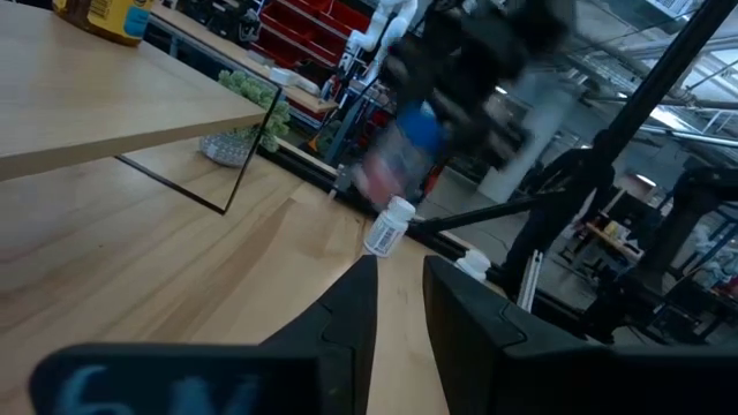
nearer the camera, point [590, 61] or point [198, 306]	point [198, 306]
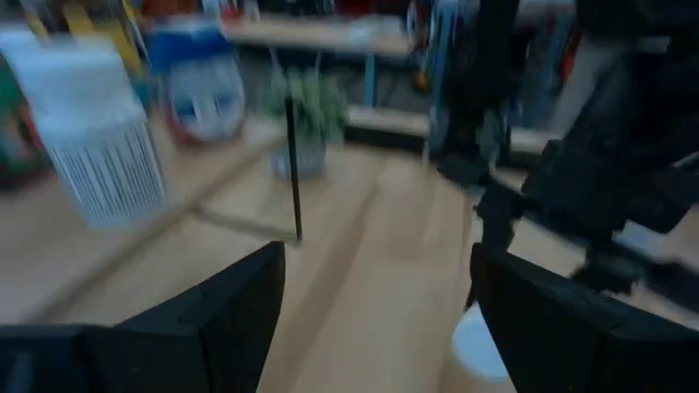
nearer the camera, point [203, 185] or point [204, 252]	point [203, 185]
